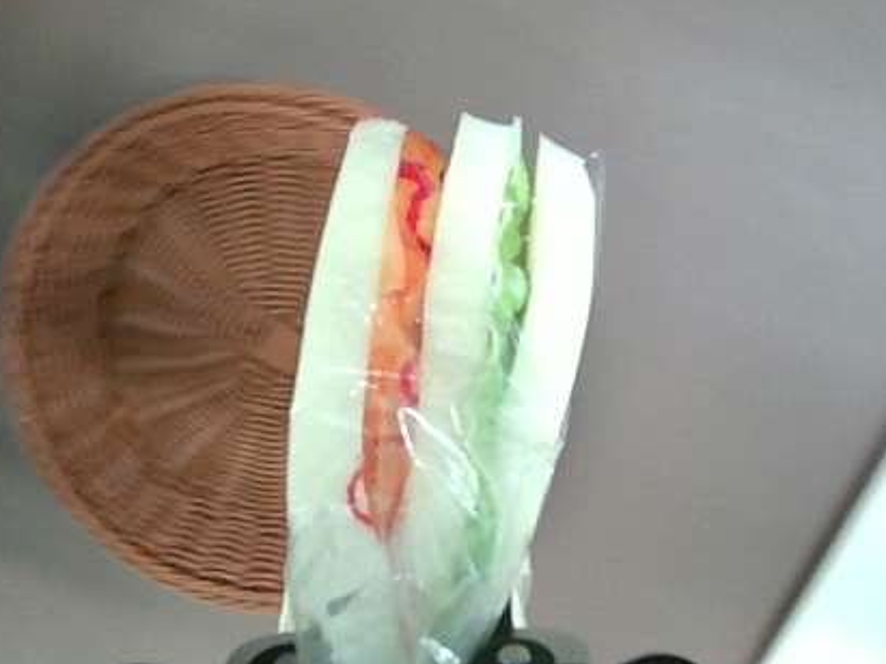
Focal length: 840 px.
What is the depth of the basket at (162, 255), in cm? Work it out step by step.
True size ≈ 26.9 cm
Edge pixels: (118, 556), (212, 84)
Size in pixels = √((212 − 118)² + (556 − 84)²) = 481 px
Distance = focal length × true size ÷ size in pixels = 840 × 26.9 ÷ 481 = 47.0 cm
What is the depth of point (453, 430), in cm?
12.6
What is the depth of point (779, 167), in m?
0.474
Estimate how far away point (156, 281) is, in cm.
48.5
